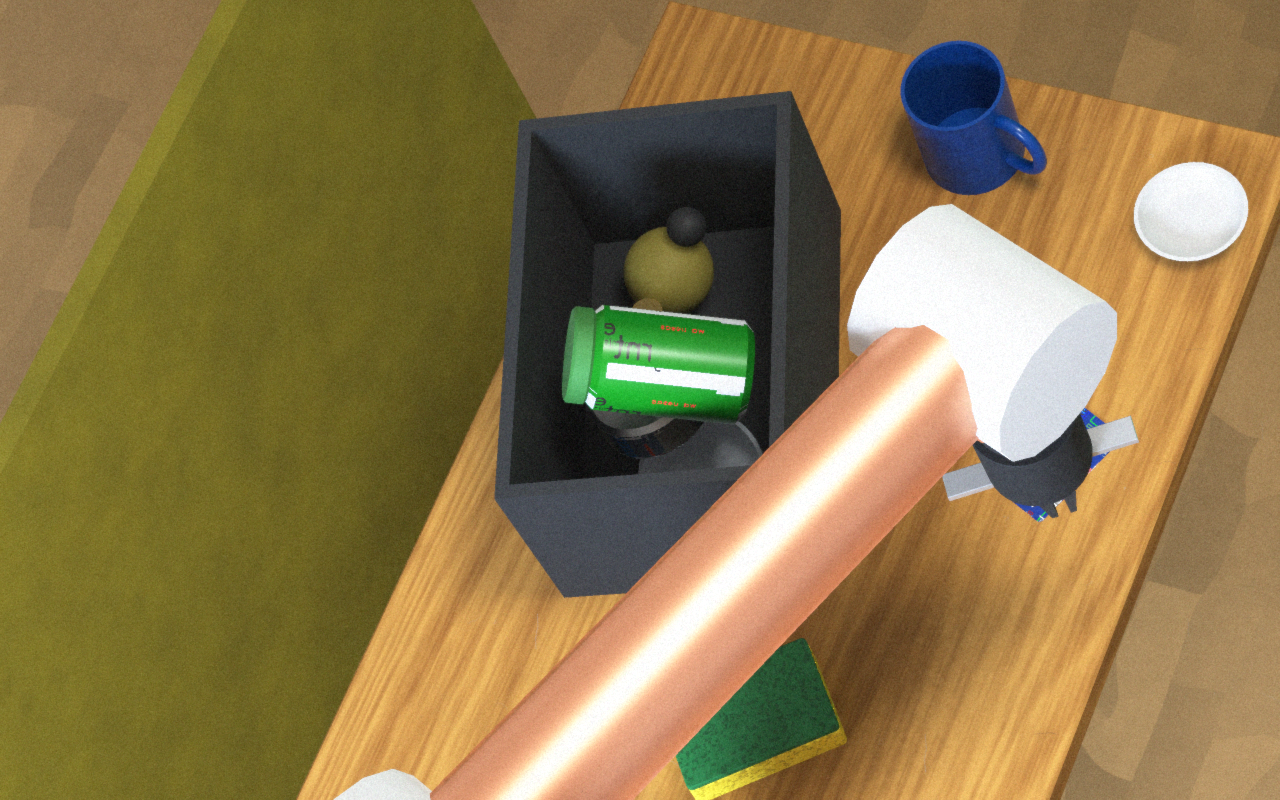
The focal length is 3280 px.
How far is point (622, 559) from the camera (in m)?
2.298
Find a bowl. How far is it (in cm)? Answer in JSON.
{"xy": [1191, 211], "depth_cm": 236.6}
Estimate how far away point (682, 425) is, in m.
2.299
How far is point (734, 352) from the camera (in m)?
2.232
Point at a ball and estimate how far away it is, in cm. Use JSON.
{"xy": [686, 227], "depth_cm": 237.3}
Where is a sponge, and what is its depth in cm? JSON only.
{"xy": [764, 726], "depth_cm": 224.1}
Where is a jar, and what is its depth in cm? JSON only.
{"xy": [659, 363], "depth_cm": 222.4}
